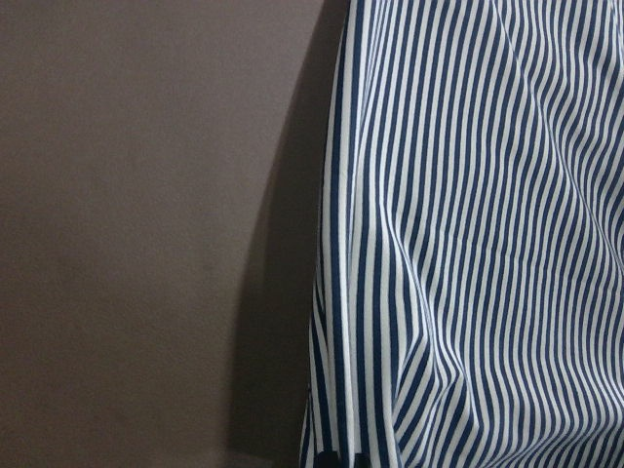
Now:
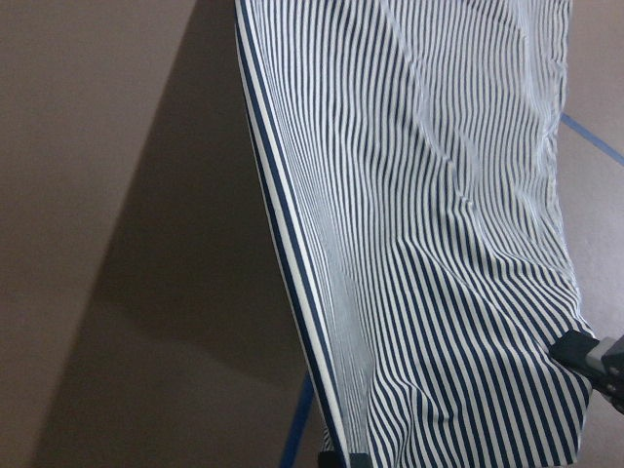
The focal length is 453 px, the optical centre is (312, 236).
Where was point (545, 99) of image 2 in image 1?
out of view
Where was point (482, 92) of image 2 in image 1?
out of view
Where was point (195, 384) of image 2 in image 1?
out of view
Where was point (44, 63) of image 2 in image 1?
out of view
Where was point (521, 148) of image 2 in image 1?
out of view
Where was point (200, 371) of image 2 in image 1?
out of view
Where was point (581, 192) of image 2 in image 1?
out of view
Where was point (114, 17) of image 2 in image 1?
out of view
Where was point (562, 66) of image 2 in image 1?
out of view
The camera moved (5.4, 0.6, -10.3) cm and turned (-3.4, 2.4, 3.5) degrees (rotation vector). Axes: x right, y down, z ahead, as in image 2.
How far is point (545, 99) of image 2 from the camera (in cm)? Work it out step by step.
Same point in image 1: out of view, so can't triangulate
Estimated depth ≈ 42.6 cm
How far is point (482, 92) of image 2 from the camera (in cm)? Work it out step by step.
Same point in image 1: out of view, so can't triangulate
Estimated depth ≈ 38.4 cm
